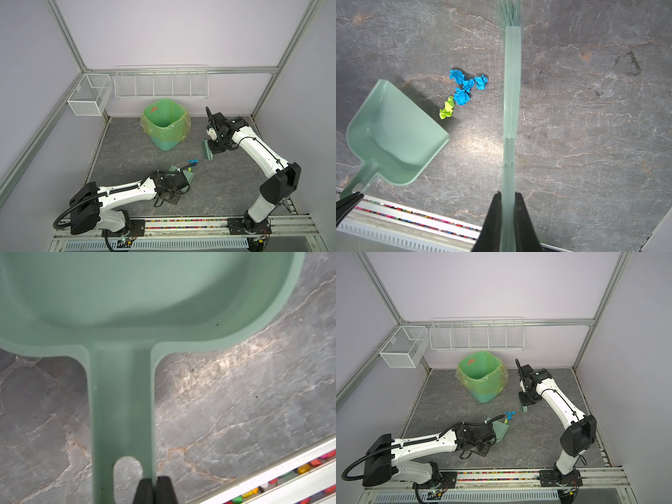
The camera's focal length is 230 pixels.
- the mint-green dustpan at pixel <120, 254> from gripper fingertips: 11.2 centimetres
